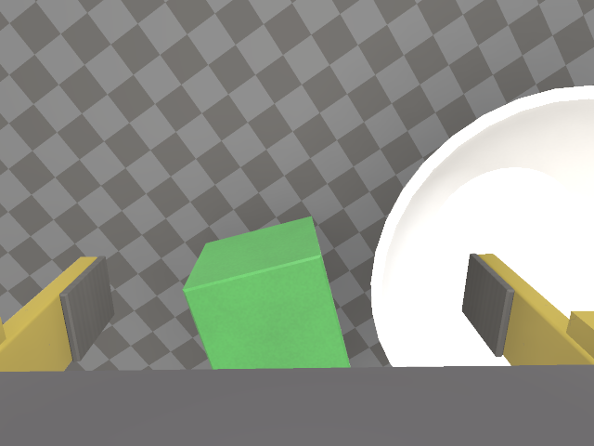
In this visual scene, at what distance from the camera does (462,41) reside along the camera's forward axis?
0.127m

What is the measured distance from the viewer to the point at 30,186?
0.444 ft

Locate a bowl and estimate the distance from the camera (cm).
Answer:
[489,208], 13.8 cm

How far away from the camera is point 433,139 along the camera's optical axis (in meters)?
0.135

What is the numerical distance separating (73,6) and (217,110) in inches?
1.90

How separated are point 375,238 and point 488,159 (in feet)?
0.140

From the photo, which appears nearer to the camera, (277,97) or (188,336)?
(277,97)

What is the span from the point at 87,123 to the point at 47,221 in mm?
36

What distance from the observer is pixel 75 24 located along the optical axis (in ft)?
0.401

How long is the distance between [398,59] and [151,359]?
0.432ft

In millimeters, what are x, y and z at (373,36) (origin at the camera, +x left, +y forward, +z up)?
(-23, 126, 55)

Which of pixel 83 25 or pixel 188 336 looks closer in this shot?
pixel 83 25

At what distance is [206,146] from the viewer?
0.133 metres

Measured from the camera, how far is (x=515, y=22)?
126 mm

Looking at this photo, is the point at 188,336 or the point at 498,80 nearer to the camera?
the point at 498,80

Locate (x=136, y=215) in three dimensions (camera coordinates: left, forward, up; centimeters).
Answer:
(5.2, 13.9, 0.3)

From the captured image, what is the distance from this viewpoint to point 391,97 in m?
0.131

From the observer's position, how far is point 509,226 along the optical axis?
14.0 centimetres

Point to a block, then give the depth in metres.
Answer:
[266,301], 0.109 metres
